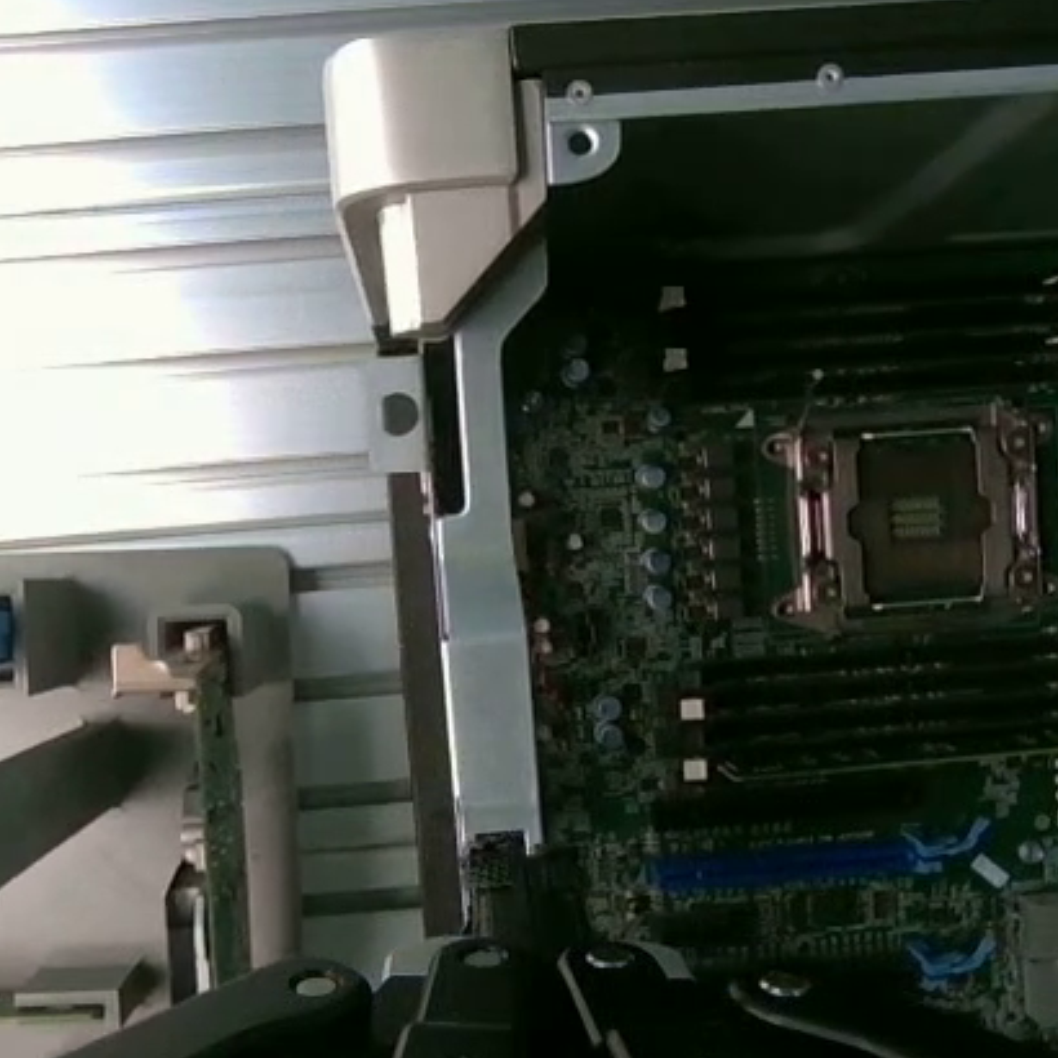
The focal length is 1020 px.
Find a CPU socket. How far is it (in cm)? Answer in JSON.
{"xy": [914, 512], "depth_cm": 34.7}
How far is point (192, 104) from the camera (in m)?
0.363
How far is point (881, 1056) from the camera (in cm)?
9.1
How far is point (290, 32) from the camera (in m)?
0.361
